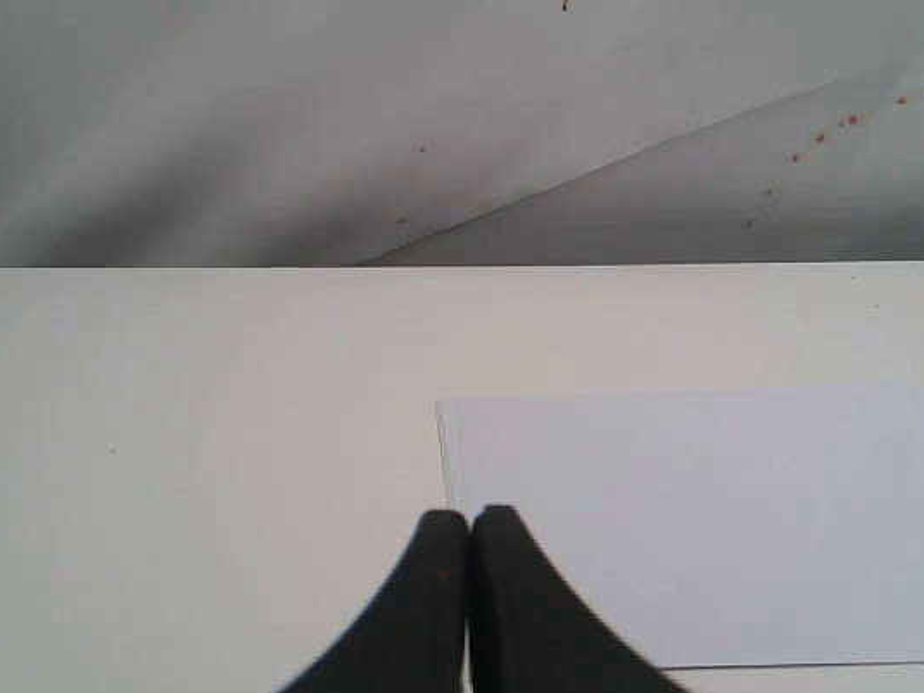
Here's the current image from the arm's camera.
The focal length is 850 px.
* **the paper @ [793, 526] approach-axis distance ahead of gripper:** 11.8 inches
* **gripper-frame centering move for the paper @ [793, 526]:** 6.9 inches to the right, 6.5 inches down
